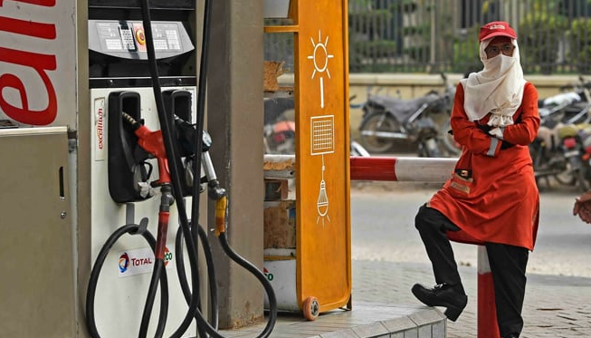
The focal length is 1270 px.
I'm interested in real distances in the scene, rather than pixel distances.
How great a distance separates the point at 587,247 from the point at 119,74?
8.37 m

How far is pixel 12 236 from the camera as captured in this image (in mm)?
4618

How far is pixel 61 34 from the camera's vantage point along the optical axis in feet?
15.7

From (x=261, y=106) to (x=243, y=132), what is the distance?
0.56 feet

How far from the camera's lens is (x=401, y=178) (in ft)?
22.3

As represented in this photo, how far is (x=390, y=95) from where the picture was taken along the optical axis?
21.3 meters

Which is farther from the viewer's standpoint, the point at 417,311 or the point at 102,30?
the point at 417,311

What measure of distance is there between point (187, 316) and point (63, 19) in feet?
4.08

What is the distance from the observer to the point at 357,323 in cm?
588

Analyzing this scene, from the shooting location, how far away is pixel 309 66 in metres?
5.98

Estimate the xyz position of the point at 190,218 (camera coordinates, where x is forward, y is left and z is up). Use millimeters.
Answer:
(5229, 434, -206)

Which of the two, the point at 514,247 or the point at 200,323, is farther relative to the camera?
the point at 514,247

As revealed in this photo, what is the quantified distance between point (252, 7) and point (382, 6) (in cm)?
1641

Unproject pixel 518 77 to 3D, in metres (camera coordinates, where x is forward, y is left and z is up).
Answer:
(6.33, -1.11, 0.46)

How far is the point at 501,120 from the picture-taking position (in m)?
6.23

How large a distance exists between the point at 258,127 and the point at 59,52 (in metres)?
1.26

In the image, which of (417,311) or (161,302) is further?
(417,311)

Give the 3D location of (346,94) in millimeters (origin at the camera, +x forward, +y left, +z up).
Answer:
(6297, -252, 369)

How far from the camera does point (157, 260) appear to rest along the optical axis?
497 centimetres

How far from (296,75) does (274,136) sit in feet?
13.7

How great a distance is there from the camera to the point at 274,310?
5.41m
